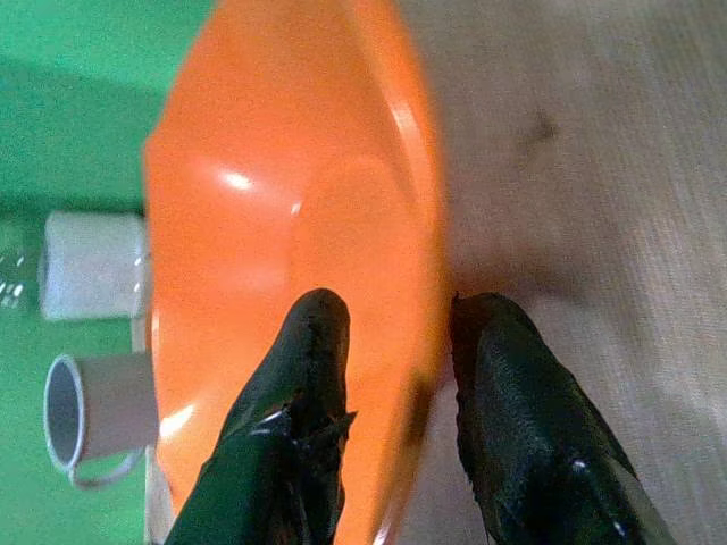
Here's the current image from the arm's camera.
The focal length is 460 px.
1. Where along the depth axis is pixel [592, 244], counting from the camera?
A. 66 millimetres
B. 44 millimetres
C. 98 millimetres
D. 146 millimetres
C. 98 millimetres
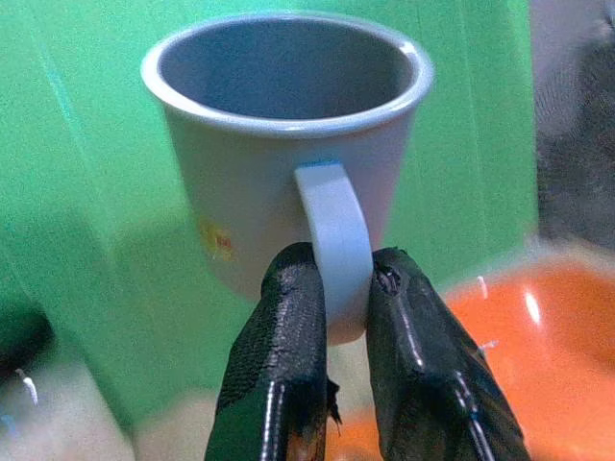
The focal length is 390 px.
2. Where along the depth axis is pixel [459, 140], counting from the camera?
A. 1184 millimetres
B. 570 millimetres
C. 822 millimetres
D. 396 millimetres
D. 396 millimetres
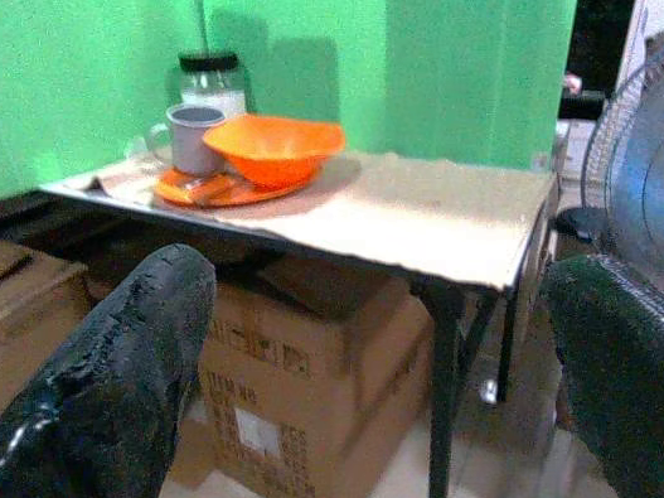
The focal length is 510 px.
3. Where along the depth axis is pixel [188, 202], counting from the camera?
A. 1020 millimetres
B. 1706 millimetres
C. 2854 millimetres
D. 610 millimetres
D. 610 millimetres
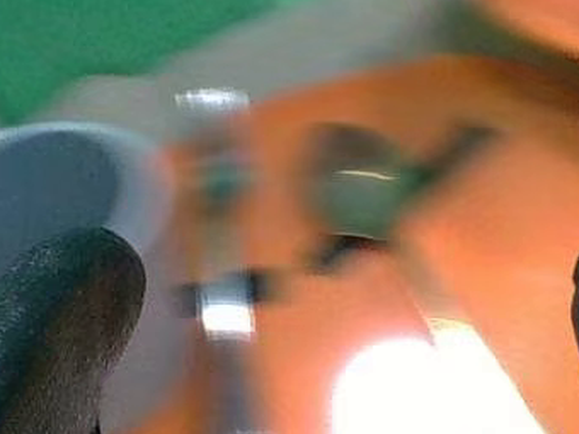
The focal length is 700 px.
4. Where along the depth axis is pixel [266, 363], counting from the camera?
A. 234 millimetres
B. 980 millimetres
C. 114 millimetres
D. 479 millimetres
A. 234 millimetres
